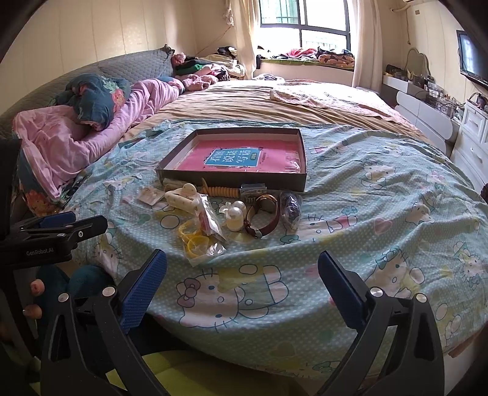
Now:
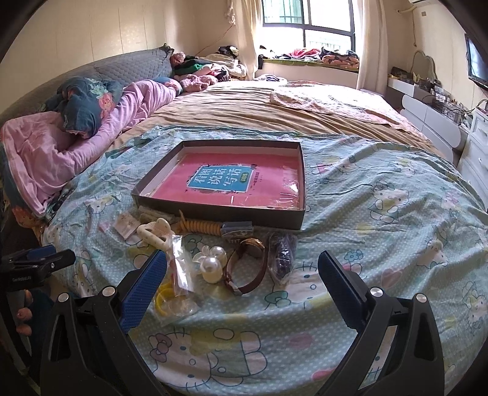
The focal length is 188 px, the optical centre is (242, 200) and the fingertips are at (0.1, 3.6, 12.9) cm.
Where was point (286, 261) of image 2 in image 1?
[295, 207]
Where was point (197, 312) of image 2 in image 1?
[223, 254]
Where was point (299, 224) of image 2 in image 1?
[303, 187]
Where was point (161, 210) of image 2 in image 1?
[185, 180]
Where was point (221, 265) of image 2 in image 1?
[243, 215]
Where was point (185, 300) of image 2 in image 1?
[214, 243]
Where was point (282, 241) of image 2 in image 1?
[291, 195]
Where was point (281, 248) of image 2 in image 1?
[290, 199]
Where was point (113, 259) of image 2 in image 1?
[139, 223]
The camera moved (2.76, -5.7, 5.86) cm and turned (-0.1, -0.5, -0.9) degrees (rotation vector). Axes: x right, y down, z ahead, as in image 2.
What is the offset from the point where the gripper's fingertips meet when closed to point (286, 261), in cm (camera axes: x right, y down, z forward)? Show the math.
Same point in image 1: (295, 207)
Lens distortion: too large to triangulate
Depth ≈ 19.9 cm
Right of the camera ≈ 5.0 cm
Down from the camera ≈ 6.9 cm
Offset = (right, down, depth) - fingertips = (5.0, 6.9, 19.9) - (0.1, 3.6, 12.9) = (4.9, 3.3, 7.0) cm
Between the fingers? no
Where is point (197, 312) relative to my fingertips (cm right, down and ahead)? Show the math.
Same point in image 1: (223, 254)
Lens distortion: too large to triangulate
Depth ≈ 18.1 cm
Right of the camera ≈ -5.1 cm
Down from the camera ≈ 12.8 cm
Offset = (right, down, depth) - fingertips = (-5.1, 12.8, 18.1) - (0.1, 3.6, 12.9) = (-5.2, 9.2, 5.2) cm
Between the fingers? no
